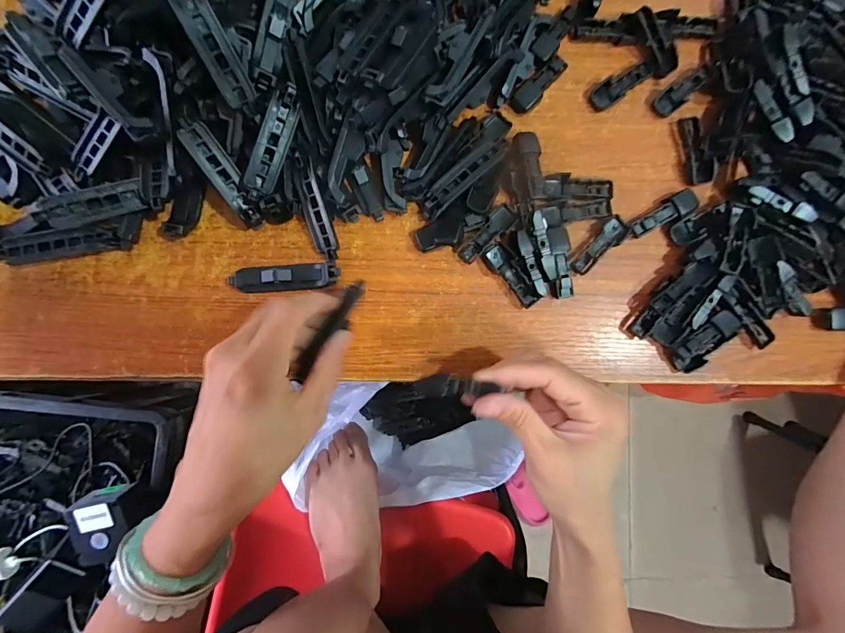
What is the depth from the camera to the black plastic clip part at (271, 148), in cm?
25.5
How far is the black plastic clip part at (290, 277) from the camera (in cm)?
27.3
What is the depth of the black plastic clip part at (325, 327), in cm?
24.7
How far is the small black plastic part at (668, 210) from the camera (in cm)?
29.0
